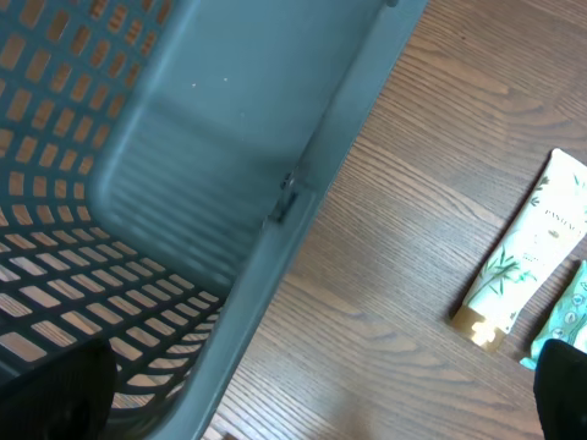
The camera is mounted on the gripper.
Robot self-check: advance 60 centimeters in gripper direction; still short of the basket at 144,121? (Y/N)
N.
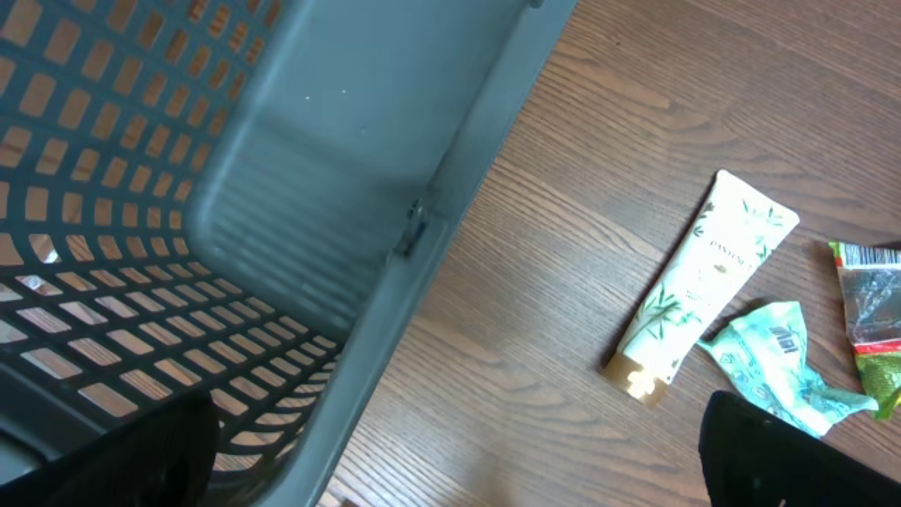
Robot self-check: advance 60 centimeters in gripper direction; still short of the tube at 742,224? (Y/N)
N.
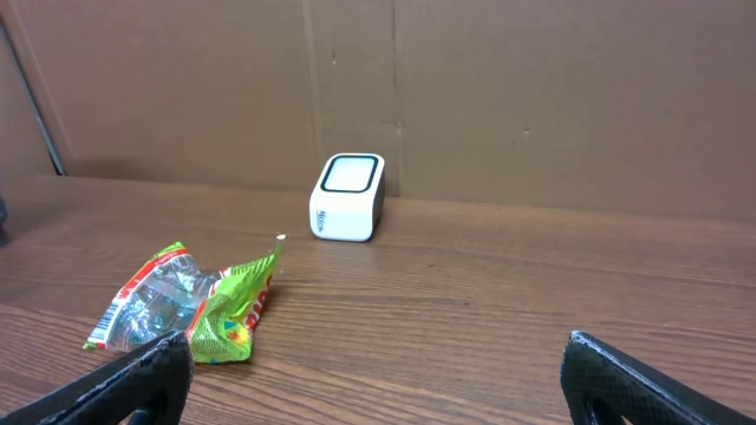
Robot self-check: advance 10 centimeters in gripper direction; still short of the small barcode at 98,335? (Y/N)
Y.
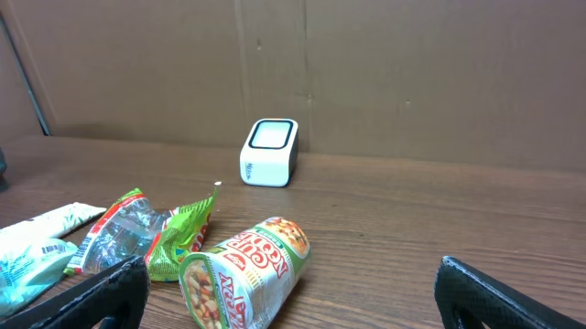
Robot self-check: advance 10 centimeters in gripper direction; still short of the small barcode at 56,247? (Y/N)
Y.
